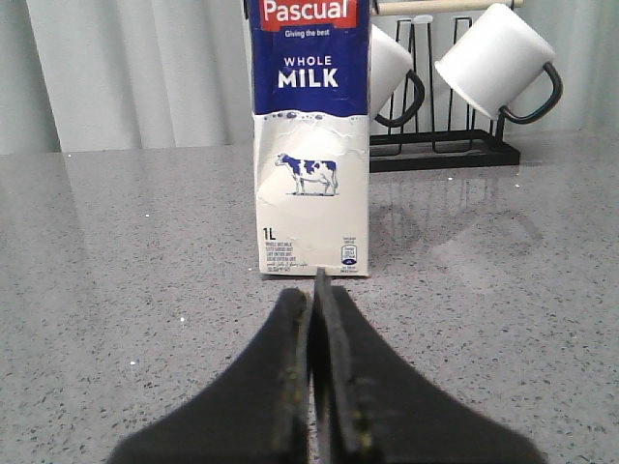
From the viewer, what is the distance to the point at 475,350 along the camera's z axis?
0.814 feet

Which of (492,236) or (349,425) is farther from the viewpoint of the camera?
(492,236)

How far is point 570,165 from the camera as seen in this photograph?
0.528m

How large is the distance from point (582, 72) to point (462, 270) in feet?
1.706

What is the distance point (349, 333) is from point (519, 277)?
10.17 inches

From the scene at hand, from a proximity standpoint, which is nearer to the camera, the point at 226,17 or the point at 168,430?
the point at 168,430

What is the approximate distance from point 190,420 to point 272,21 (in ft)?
0.804

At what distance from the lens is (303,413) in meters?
0.071

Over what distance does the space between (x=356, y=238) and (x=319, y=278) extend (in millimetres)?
183

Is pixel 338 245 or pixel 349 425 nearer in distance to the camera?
pixel 349 425

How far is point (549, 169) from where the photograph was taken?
1.708 feet

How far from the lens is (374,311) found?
0.284 metres

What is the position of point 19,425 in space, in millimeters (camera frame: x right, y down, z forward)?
(-132, 98, 217)

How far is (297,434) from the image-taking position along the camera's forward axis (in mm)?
64

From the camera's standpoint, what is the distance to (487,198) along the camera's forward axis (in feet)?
1.471

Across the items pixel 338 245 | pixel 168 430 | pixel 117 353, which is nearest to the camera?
pixel 168 430

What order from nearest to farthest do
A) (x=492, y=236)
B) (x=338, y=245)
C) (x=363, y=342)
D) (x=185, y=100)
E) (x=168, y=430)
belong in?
(x=168, y=430), (x=363, y=342), (x=338, y=245), (x=492, y=236), (x=185, y=100)

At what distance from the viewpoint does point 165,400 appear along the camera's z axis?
8.92 inches

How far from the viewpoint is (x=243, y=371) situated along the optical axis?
0.078 metres

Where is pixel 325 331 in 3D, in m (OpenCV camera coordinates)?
(0.003, 0.025, 0.097)

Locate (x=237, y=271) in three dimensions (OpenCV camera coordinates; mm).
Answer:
(-52, 44, 341)

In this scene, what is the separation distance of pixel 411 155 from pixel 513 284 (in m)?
0.313

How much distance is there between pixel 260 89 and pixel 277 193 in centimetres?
6.5
